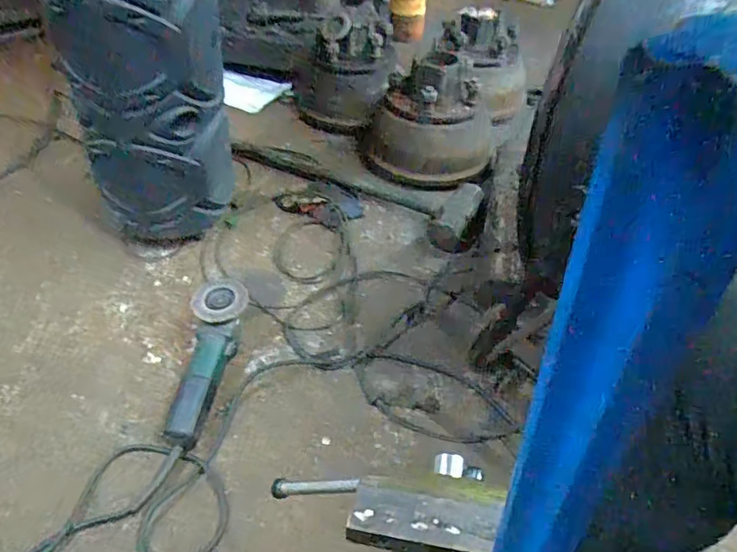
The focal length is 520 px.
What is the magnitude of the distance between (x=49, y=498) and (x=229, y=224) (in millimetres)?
631

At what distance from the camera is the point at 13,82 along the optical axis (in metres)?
1.550

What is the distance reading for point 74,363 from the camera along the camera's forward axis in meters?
0.924

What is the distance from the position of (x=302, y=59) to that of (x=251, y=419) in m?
1.027

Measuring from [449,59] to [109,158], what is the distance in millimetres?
799

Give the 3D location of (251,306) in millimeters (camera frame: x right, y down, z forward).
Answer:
(-226, 60, 1003)

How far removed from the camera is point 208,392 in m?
0.824

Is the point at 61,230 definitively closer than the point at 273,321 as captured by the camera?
No

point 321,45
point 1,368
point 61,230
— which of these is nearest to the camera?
point 1,368

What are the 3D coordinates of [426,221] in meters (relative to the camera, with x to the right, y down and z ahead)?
(0.134, -0.125, 1.189)

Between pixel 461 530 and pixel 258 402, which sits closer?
pixel 461 530

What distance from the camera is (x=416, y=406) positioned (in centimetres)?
88.7

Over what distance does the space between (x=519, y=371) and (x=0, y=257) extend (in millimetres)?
1068

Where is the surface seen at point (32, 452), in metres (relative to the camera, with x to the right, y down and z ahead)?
(-0.520, 0.273, 0.801)

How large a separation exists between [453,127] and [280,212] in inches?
17.91

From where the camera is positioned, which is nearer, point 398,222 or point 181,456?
point 181,456

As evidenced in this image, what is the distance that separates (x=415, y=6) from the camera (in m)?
1.766

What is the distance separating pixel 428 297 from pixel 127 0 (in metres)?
0.709

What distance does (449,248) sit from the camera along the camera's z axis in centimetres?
115.0

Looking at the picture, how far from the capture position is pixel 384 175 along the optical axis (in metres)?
1.292

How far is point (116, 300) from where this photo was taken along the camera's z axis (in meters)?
1.027

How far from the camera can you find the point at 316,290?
105.0 cm

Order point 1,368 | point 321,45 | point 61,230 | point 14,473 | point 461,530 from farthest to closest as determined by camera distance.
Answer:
point 321,45 → point 61,230 → point 1,368 → point 14,473 → point 461,530
